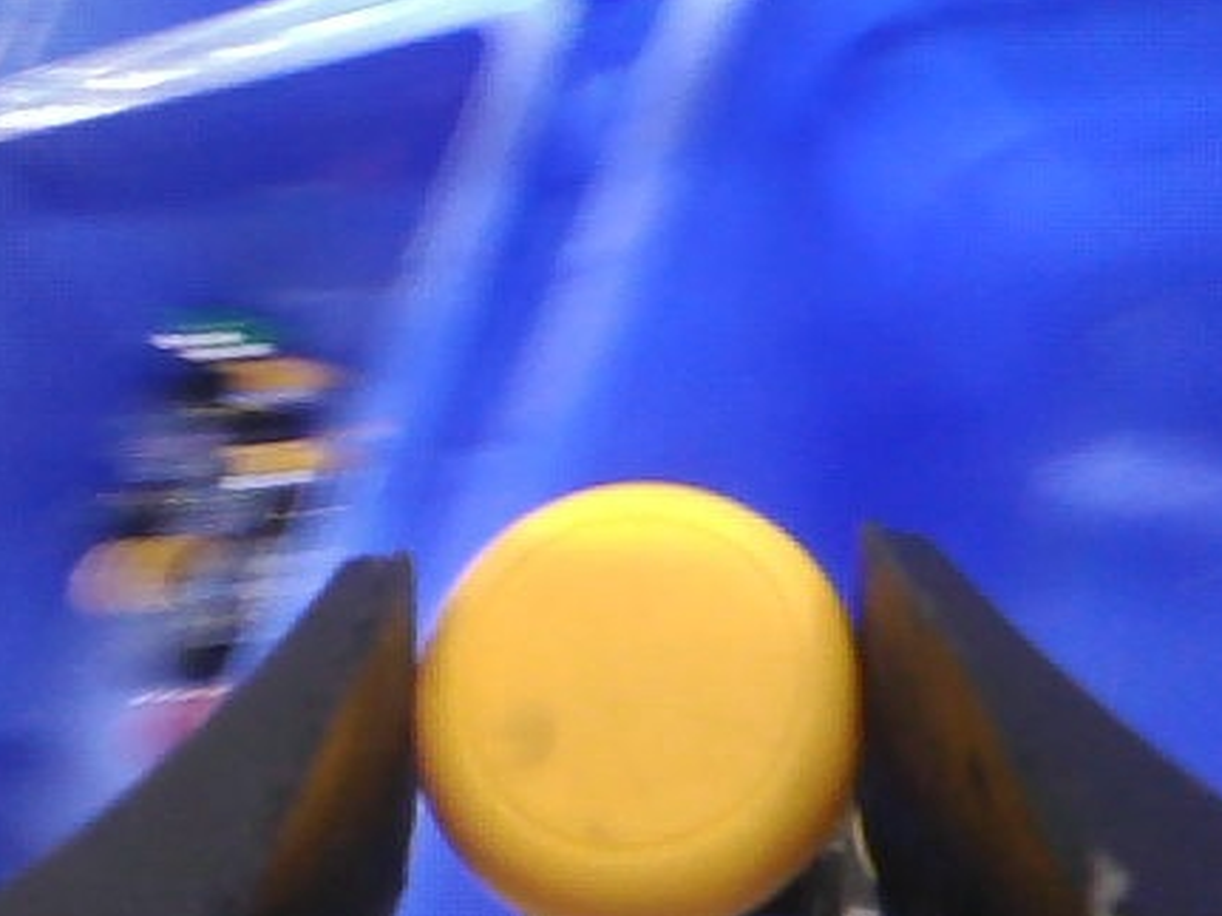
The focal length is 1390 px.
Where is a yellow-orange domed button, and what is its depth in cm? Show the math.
Pixel: (639, 676)
Edge pixels: (418, 714), (857, 714)
Size in the image = 857 − 418 = 439 px
Physical size ≈ 3.4 cm
Distance from the camera = focal length × physical size / size in the image = 1390 × 3.4 / 439 = 10.8 cm
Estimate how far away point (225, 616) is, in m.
0.523
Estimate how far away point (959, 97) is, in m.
0.297
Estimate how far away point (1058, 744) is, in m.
0.081
